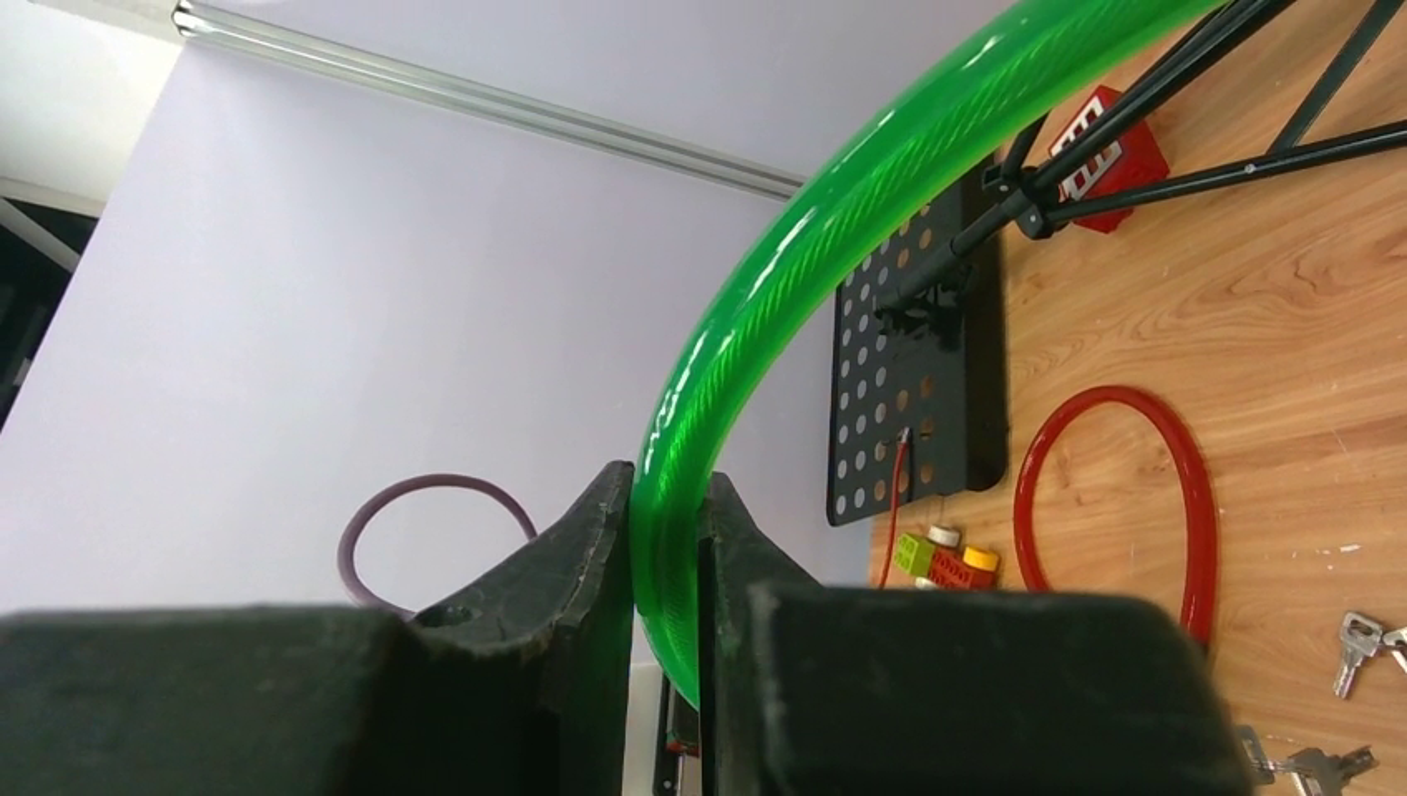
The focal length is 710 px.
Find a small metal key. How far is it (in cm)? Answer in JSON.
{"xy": [1361, 630], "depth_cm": 33.0}
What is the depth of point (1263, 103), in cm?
44.4
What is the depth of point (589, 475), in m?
0.853
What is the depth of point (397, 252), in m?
0.867
